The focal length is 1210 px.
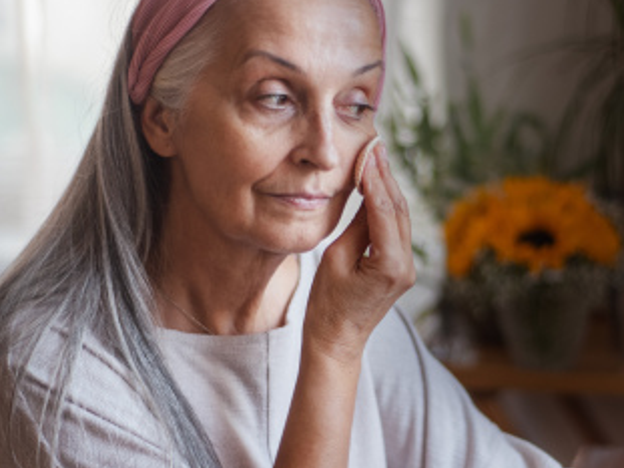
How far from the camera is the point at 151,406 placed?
1.08 metres

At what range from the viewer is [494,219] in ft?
6.50

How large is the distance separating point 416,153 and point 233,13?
3.83 feet

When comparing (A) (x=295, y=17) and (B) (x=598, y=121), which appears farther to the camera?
(B) (x=598, y=121)

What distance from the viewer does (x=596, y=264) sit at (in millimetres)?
1938

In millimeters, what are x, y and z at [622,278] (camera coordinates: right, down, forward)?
(509, 72, 1952)

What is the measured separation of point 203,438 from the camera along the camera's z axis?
1.11 metres

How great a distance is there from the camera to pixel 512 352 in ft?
6.61

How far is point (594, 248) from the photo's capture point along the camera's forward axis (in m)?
1.92

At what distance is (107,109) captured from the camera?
1182 millimetres

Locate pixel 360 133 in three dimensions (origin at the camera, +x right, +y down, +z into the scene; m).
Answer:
(0.05, -0.09, 1.14)

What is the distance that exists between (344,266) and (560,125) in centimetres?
125

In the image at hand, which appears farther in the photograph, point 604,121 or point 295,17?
point 604,121

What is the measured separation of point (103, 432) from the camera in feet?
3.40

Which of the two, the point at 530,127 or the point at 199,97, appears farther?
the point at 530,127

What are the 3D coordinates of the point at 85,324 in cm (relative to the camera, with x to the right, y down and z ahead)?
(-20, 8, 110)

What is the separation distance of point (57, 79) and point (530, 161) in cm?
87

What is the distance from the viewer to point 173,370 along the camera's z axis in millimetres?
1172

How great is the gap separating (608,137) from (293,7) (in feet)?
3.48

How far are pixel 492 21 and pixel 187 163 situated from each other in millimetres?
1334

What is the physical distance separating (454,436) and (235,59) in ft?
1.45
